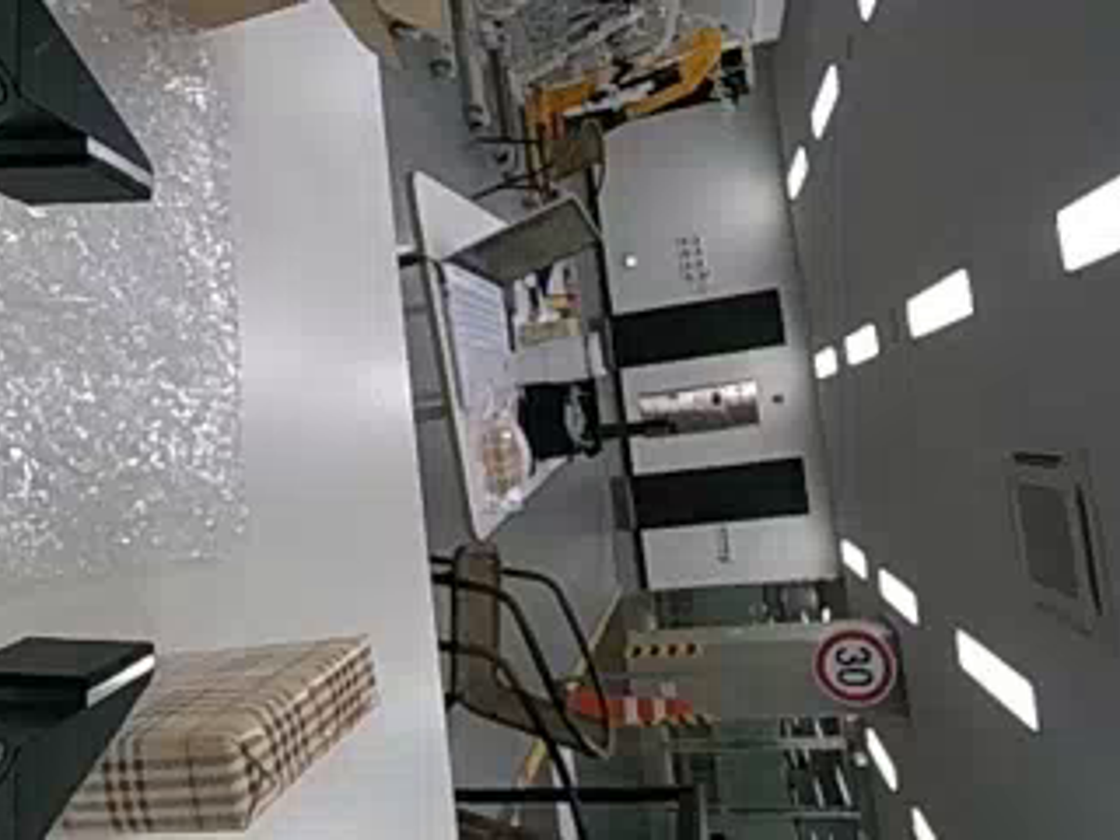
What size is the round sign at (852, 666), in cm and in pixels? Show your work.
True size ≈ 45.3 cm
Opposite edges: (817, 666), (897, 666)
Size in the image = 897 − 817 = 80 px
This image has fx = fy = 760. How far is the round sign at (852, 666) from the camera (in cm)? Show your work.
Depth = focal length × true size / size in the image = 760 × 45.3 / 80 = 430.4 cm
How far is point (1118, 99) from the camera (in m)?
2.90
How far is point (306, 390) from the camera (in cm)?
53.0
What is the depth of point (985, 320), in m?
4.36
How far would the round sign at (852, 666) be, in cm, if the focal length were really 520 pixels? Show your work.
Depth = focal length × true size / size in the image = 520 × 45.3 / 80 = 294.4 cm
